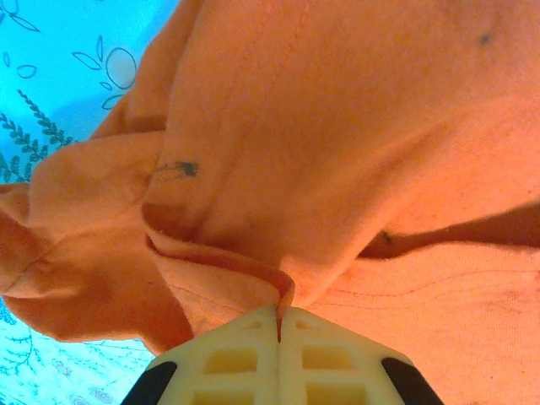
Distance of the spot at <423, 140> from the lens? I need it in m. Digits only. 0.078
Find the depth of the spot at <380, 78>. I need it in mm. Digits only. 73
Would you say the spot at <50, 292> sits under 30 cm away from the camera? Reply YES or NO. YES
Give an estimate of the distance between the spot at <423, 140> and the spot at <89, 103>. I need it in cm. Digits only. 11.0
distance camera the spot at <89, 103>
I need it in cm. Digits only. 11.6
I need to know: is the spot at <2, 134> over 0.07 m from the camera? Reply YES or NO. YES
